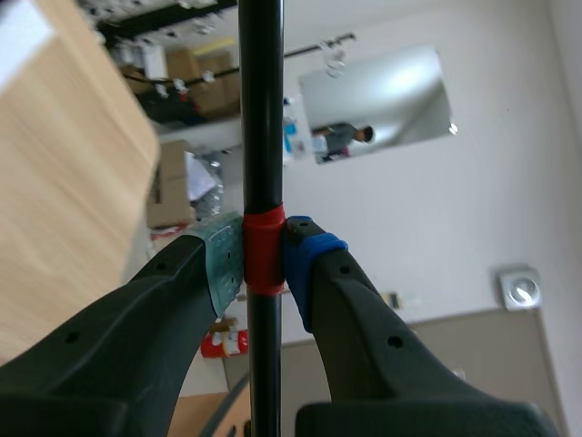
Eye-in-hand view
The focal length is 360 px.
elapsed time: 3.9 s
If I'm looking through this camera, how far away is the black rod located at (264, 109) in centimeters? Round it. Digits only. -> 9
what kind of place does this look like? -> it looks like an indoor room with white walls, a light wood surface and some boxes in the background.
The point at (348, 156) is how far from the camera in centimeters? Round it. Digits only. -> 239
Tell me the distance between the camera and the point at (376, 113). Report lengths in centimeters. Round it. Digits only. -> 236
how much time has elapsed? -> 3.9 seconds have elapsed.
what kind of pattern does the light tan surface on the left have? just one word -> woodgrain
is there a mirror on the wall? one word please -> yes
